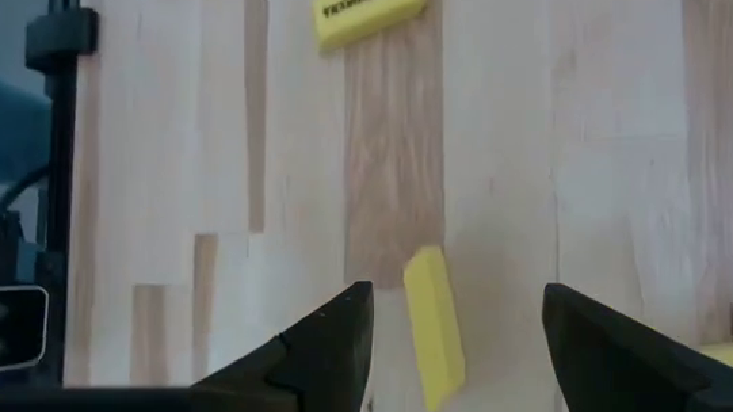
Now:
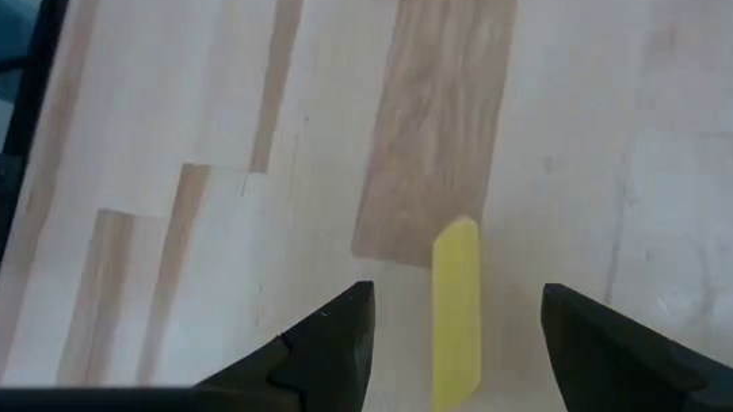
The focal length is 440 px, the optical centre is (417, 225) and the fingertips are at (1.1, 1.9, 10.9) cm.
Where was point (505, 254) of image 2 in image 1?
[466, 269]
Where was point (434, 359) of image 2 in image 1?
[421, 368]
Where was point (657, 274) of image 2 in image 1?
[595, 265]
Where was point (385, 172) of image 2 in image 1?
[360, 216]
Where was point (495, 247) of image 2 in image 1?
[458, 264]
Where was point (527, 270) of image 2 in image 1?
[488, 279]
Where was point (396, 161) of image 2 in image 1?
[367, 206]
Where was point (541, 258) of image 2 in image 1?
[497, 268]
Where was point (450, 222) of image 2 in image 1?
[418, 249]
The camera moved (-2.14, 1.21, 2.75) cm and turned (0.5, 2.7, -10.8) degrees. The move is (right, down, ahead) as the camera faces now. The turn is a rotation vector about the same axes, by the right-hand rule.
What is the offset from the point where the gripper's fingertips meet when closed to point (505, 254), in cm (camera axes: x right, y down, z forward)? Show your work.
Match in image 1: (466, 269)
Lens distortion: small
With the camera's turn undone = (466, 269) rotated by (-0.5, -2.7, 10.8) degrees = (436, 279)
Shift in x = 436 - 505 = -69 px
Pixels from centre = 436 - 417 = 19 px
Depth = (focal length * move right - pixels from centre * move ahead) / shift = (440 * (-2.14) - 19 * 2.75) / (-69) = (-941.6 - 52.25) / (-69) = -993.85 / (-69) = 14.4 cm
Right of the camera = (x - centre x) * depth / focal length = (505 - 417) * 14.4 / 440 = 2.9 cm
Down from the camera = (y - centre y) * depth / focal length = (254 - 225) * 14.4 / 440 = 0.9 cm
Offset = (right, down, depth) - fingertips = (2.9, 0.9, 14.4) - (1.1, 1.9, 10.9) = (1.8, -1.0, 3.5) cm
Is that point where the fingertips would close? no
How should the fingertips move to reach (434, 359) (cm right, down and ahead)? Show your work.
Match in image 1: (421, 368)
Lens distortion: small
With the camera's turn undone = (421, 368) rotated by (-0.5, -2.7, 10.8) degrees = (373, 369)
Shift in x = 373 - 434 = -61 px
Pixels from centre = 373 - 417 = -44 px
Depth = (focal length * move right - pixels from centre * move ahead) / shift = (440 * (-2.14) - (-44) * 2.75) / (-61) = (-941.6 - (-121)) / (-61) = -820.6 / (-61) = 13.5 cm
Right of the camera = (x - centre x) * depth / focal length = (434 - 417) * 13.5 / 440 = 0.5 cm
Down from the camera = (y - centre y) * depth / focal length = (359 - 225) * 13.5 / 440 = 4.1 cm
Offset = (right, down, depth) - fingertips = (0.5, 4.1, 13.5) - (1.1, 1.9, 10.9) = (-0.6, 2.2, 2.6) cm
Is that point where the fingertips would close? no
